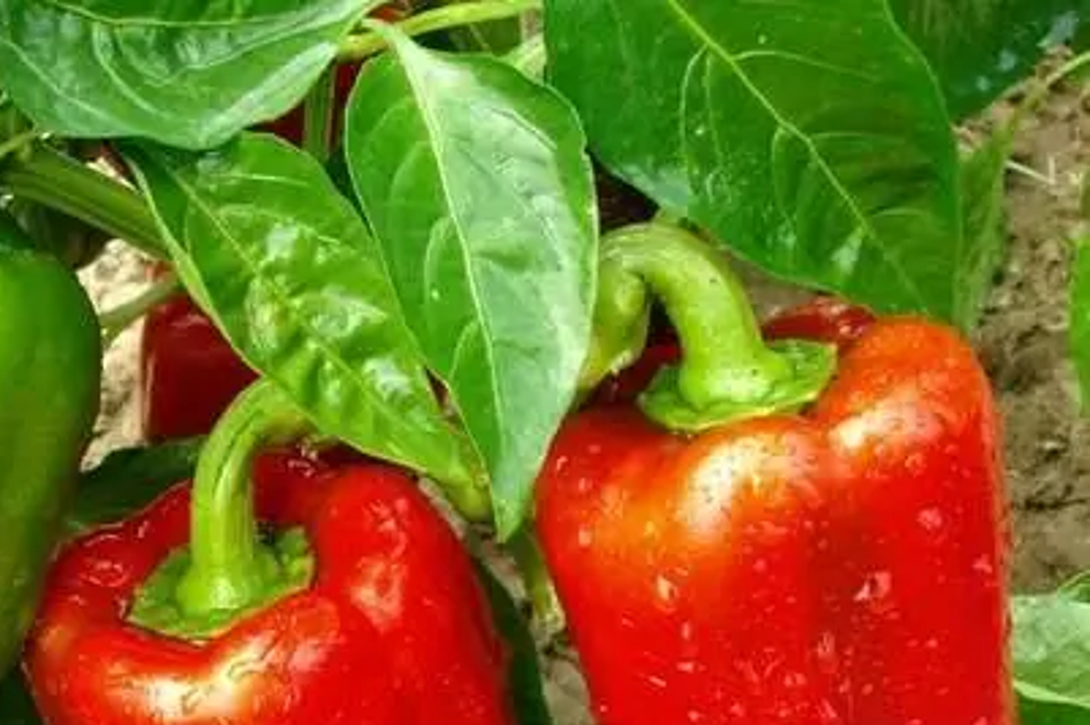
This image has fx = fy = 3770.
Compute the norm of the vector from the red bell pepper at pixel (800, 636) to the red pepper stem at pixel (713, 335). roughly 4.7 cm
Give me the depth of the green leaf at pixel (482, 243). roughly 52.0 cm
